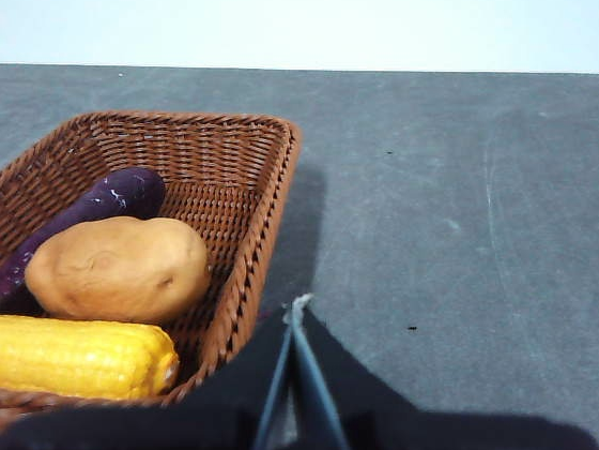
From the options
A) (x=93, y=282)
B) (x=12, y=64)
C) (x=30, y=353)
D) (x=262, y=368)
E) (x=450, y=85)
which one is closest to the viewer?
(x=262, y=368)

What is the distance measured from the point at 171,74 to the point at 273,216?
49.8cm

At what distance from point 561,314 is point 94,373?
27.0cm

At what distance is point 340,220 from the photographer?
391 mm

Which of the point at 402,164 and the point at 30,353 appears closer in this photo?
the point at 30,353

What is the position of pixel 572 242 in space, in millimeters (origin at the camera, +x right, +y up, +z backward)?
(205, -13, -365)

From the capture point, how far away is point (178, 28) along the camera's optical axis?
2.258 ft

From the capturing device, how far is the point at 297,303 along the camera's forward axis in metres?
0.129

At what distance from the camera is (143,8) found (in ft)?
2.218

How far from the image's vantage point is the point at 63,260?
0.241 m

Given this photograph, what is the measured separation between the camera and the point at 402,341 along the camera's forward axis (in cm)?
28.7

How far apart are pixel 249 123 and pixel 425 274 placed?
0.179 m

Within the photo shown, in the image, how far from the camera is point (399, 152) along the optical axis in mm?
490

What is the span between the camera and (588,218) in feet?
1.287

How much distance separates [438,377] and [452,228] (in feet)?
0.484

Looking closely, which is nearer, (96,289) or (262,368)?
(262,368)

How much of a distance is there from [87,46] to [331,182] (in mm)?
489

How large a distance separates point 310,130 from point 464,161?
0.554 feet

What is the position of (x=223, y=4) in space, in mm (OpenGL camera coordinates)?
(-105, 303, -666)

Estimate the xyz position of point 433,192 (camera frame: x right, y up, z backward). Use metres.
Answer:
(0.119, 0.029, -0.428)

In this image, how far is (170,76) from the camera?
2.272ft

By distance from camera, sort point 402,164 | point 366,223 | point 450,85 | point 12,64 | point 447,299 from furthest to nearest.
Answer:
point 12,64 > point 450,85 > point 402,164 > point 366,223 > point 447,299

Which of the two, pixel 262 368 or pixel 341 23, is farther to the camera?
pixel 341 23
